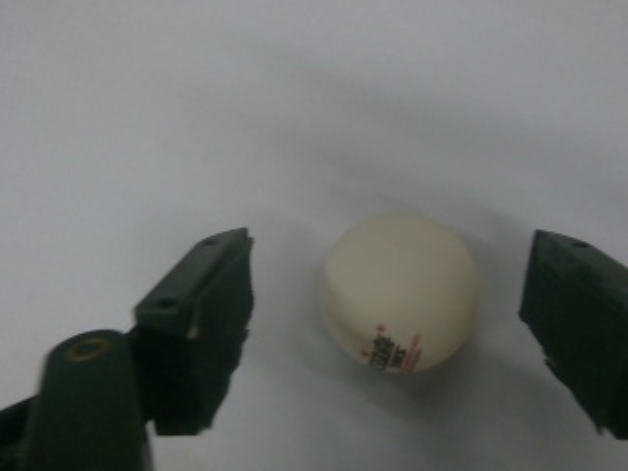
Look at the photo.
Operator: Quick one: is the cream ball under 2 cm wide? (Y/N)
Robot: N
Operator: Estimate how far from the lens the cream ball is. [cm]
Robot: approx. 9.2 cm
